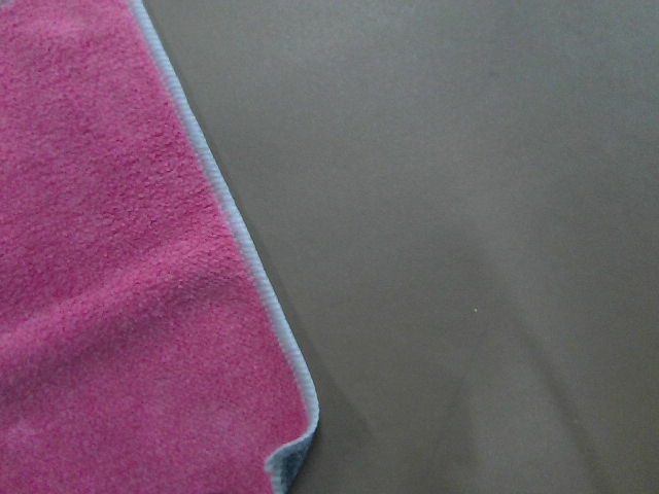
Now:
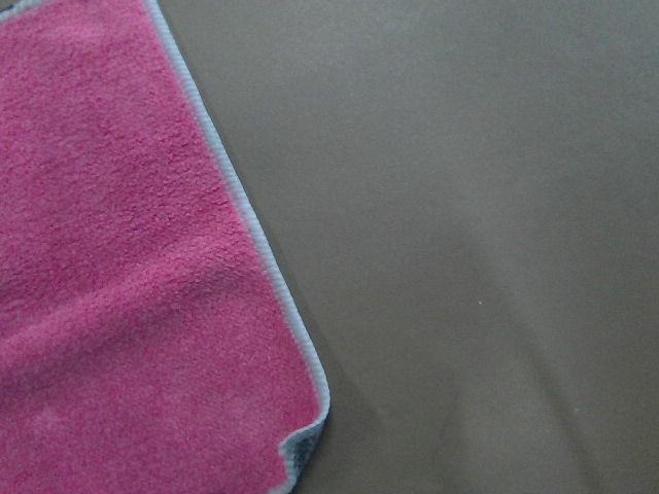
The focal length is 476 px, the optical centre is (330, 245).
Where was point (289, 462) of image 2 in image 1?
[276, 478]
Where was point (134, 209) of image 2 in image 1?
[114, 211]
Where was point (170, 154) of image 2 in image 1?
[152, 154]
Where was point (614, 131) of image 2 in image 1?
[613, 132]
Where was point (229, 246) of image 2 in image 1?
[213, 250]
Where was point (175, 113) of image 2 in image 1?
[158, 111]
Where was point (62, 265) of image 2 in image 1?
[38, 270]
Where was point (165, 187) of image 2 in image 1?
[147, 189]
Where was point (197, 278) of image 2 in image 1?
[180, 284]
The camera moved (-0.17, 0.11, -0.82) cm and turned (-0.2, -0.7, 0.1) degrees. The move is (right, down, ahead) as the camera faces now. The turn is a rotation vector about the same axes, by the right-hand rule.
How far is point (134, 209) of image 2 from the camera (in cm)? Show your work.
Match in image 1: (114, 211)
Lens distortion: small
With the camera's turn undone = (114, 211) rotated by (0.2, 0.7, -0.1) degrees = (121, 210)
Shift in x = 121 - 134 = -13 px
Pixels from centre = 121 - 330 = -209 px
Depth = (focal length * move right - pixels from centre * move ahead) / shift = (476 * (-0.17) - (-209) * (-0.82)) / (-13) = (-80.92 - 171.38) / (-13) = -252.3 / (-13) = 19.4 cm
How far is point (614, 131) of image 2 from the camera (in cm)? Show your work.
Match in image 1: (613, 132)
Lens distortion: small
With the camera's turn undone = (613, 132) rotated by (0.2, 0.7, -0.1) degrees = (621, 129)
Shift in x = 621 - 614 = 7 px, too small to triangulate
Estimated depth ~ 19.4 cm
